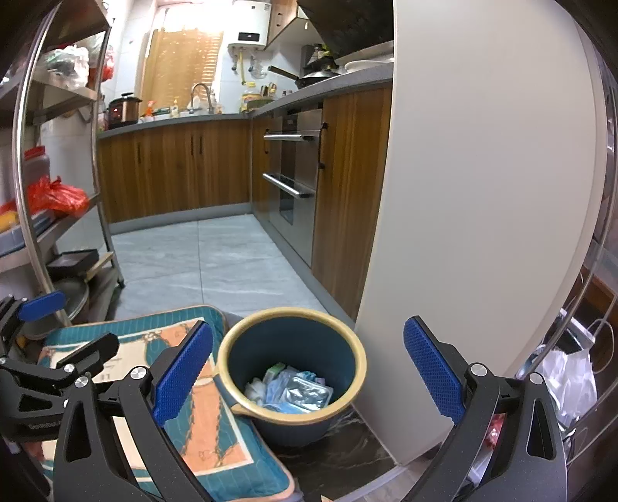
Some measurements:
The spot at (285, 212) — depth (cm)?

Approx. 110.1 cm

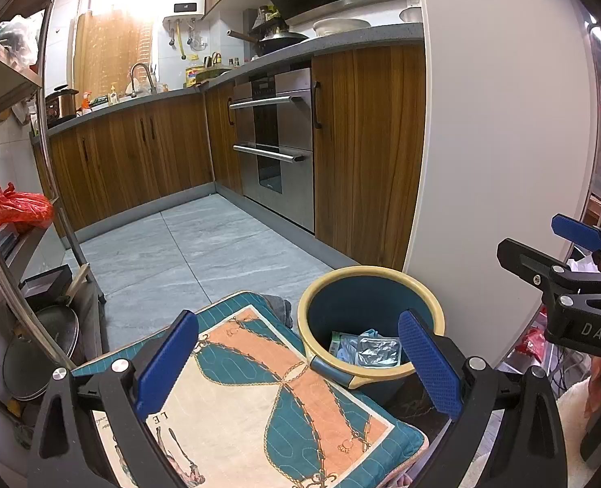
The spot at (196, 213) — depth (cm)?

Approx. 143.0 cm

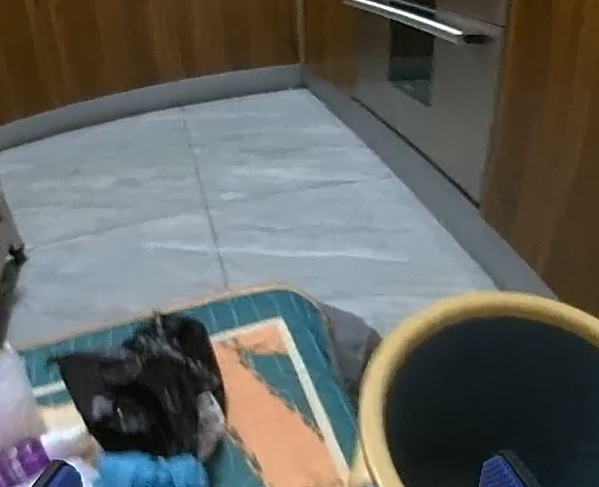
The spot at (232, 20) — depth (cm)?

Approx. 149.7 cm

